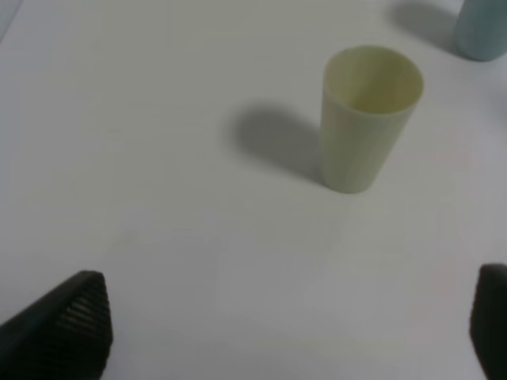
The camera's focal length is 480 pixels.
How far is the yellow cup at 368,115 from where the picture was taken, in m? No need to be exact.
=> 0.29
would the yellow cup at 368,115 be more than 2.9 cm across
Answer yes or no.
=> Yes
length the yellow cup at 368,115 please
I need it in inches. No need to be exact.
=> 4
